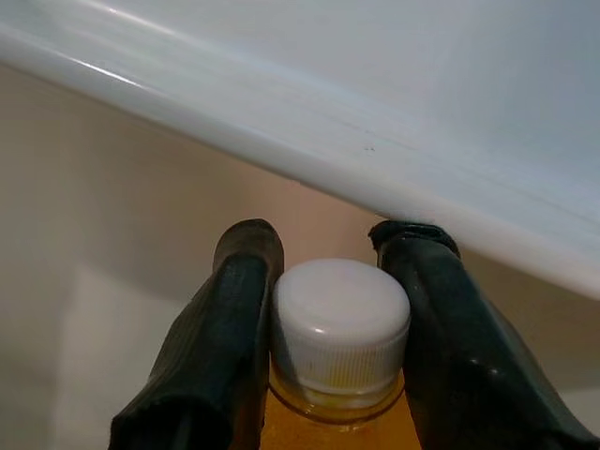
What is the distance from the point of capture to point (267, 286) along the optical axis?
66mm

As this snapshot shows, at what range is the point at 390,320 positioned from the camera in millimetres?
69

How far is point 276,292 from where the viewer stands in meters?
0.07

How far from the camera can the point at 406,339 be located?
0.07 m

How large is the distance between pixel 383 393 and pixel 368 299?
1.8 centimetres

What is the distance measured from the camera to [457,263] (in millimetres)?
74

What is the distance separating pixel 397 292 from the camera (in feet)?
0.23

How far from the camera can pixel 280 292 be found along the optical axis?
6.7cm

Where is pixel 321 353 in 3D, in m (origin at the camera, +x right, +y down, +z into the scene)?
(0.004, 0.024, 0.068)

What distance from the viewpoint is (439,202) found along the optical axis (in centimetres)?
8.3

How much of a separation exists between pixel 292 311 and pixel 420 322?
22 mm

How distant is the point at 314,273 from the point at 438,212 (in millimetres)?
31

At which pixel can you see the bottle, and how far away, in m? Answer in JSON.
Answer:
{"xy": [339, 330], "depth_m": 0.068}

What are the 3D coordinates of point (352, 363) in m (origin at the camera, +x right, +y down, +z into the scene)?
(0.009, 0.025, 0.068)
